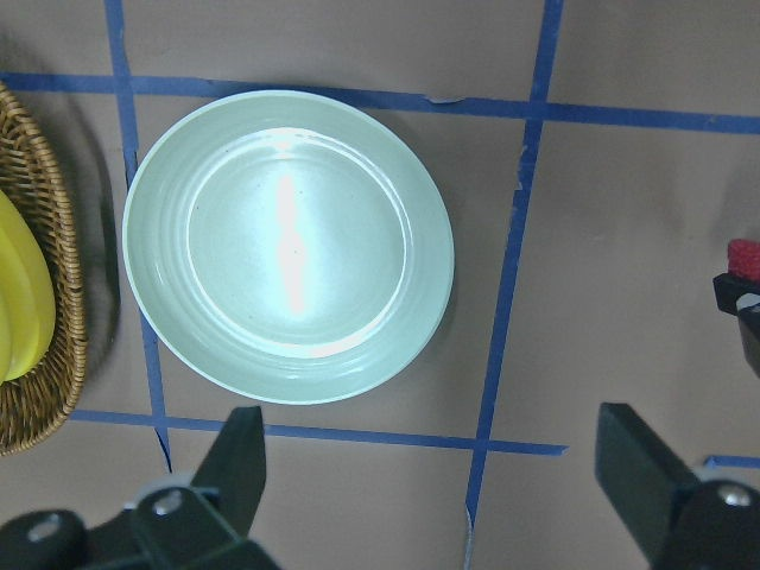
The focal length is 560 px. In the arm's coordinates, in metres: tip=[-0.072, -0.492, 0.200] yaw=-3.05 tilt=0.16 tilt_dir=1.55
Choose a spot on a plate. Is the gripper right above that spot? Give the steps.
Plate: at (289, 244)
Spot straight below the gripper: (420, 235)
Error right in the picture ≈ -0.082 m
Error up in the picture ≈ -0.008 m
Picture right, in the arm's axes = (cos(yaw), sin(yaw)) = (cos(-3.05), sin(-3.05)) = (-0.996, -0.091)
Picture up, in the arm's axes = (-sin(yaw), cos(yaw)) = (0.091, -0.996)
Move = error right × picture right + error up × picture up = -0.082 × (-0.996, -0.091) + (-0.008) × (0.091, -0.996) = (0.081, 0.015) m
Goal = tip + move = (-0.072, -0.492) + (0.081, 0.015) = (0.009, -0.477) m
Distance to move = √(0.081² + 0.015²) = 0.082 m
Lined up (within 0.02 m)? 0.082 ≥ 0.02, so no
